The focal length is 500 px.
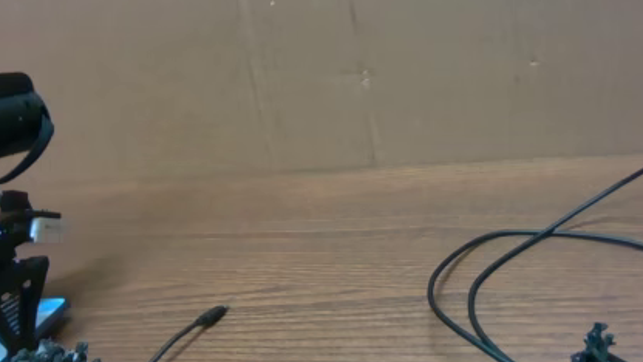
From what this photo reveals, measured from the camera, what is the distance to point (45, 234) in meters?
0.458

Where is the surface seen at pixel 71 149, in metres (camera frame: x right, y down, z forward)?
(-0.398, -0.051, 0.806)

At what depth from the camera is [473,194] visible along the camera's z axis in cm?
54.2

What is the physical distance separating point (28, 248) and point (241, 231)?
0.294 metres

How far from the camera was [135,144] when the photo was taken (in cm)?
76.3

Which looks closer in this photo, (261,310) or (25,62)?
(261,310)

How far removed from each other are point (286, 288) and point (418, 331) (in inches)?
5.23

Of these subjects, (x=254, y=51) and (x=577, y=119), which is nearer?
(x=577, y=119)

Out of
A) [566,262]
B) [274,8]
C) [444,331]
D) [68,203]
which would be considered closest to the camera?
[444,331]

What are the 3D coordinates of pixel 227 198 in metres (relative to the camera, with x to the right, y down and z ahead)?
(-0.121, 0.023, 0.654)

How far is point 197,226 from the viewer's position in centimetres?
59.9

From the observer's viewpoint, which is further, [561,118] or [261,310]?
[561,118]

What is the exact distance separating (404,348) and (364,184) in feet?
0.936

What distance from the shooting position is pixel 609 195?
48.6cm

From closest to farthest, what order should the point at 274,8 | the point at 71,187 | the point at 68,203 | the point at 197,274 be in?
the point at 197,274, the point at 274,8, the point at 68,203, the point at 71,187

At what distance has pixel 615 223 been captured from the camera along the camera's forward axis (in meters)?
0.443

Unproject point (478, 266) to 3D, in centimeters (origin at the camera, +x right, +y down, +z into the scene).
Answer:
(13.4, 7.3, 42.4)

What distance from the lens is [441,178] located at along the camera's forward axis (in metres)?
0.593

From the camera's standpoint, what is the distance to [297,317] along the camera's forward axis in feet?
1.338

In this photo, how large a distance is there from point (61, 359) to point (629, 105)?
603 mm

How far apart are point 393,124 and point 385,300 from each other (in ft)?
0.924

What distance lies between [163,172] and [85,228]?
15.0cm

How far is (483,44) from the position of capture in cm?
56.0
